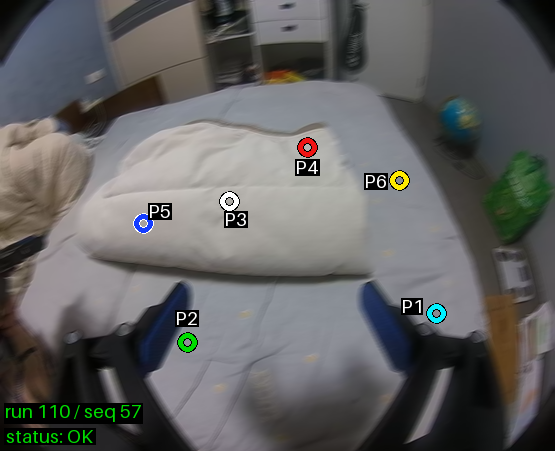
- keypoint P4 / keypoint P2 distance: 0.325 metres
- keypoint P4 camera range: 0.301 metres
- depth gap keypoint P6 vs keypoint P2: 0.163 metres
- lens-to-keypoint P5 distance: 0.260 metres
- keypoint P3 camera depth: 0.253 metres
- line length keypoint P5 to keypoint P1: 0.437 metres
